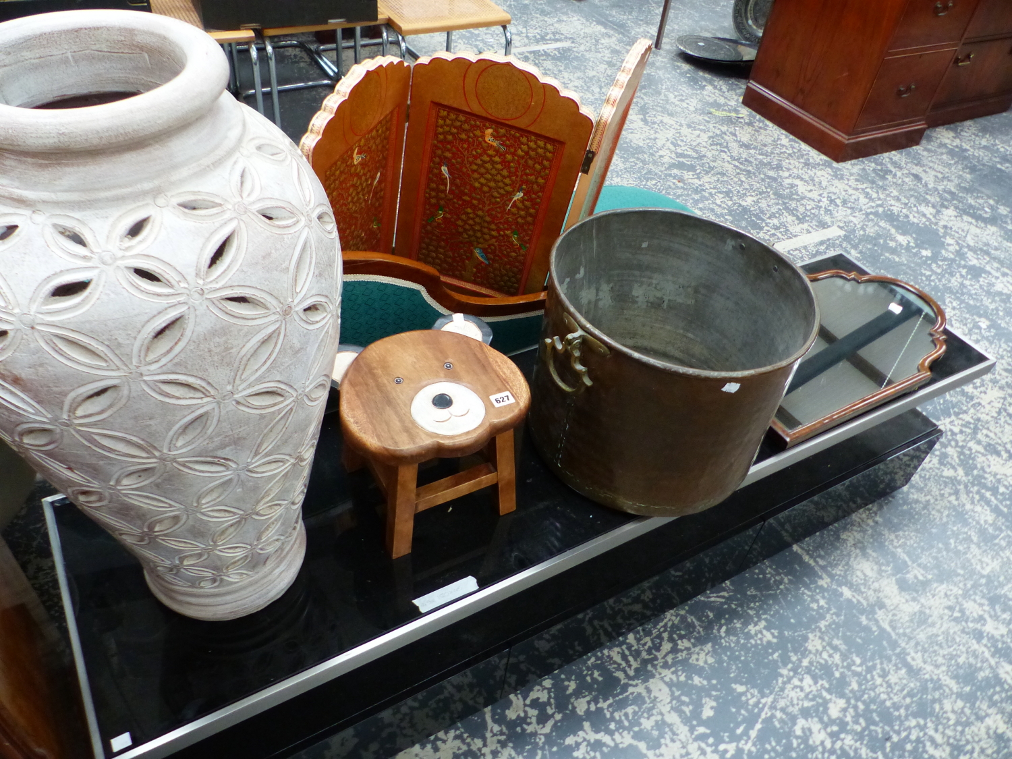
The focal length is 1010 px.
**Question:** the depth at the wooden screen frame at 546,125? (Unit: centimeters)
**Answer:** ~177.9 centimeters

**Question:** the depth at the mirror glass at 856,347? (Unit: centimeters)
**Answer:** ~207.3 centimeters

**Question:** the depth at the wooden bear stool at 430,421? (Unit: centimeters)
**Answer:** ~141.7 centimeters

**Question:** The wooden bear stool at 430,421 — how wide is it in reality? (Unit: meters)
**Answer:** ~0.259 meters

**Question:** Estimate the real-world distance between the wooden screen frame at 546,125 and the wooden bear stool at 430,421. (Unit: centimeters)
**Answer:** ~64.5 centimeters

